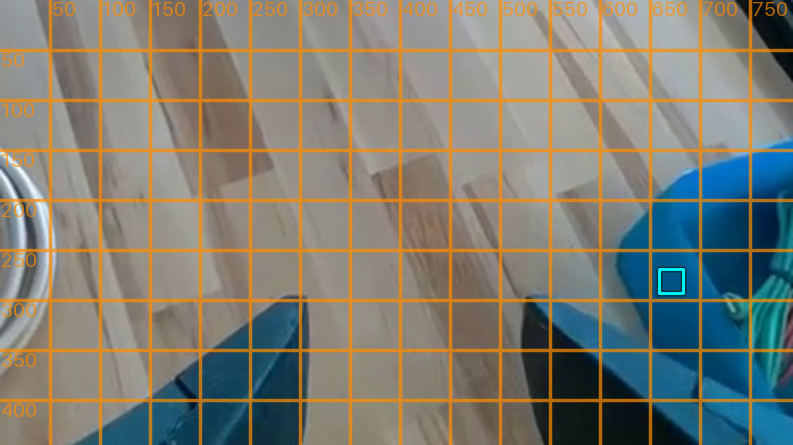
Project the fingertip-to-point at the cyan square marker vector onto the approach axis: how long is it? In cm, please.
16.5

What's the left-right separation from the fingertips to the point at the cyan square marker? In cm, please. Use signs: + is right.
+12.7

